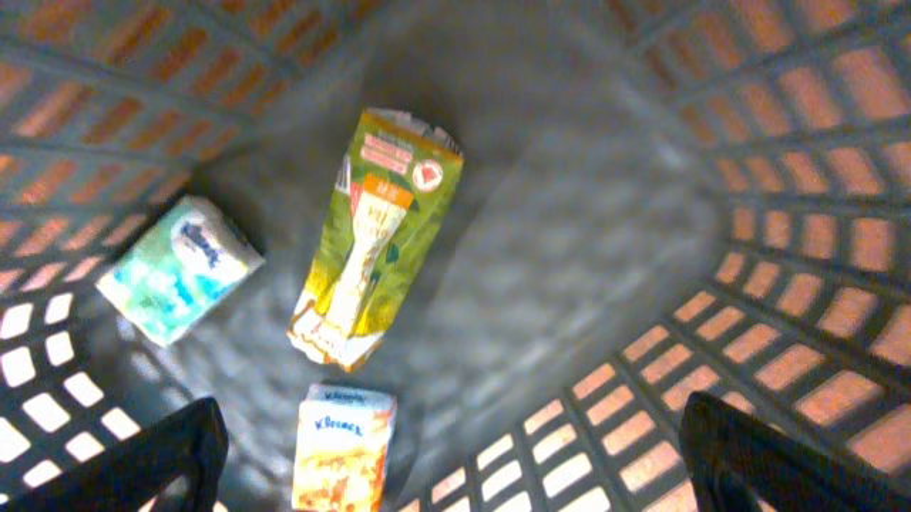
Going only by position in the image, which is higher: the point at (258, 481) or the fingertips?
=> the fingertips
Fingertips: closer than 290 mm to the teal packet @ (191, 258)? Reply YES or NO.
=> YES
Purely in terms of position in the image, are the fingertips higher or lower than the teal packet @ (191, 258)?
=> lower
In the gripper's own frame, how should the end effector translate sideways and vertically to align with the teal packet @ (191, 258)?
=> 141 mm left and 37 mm down
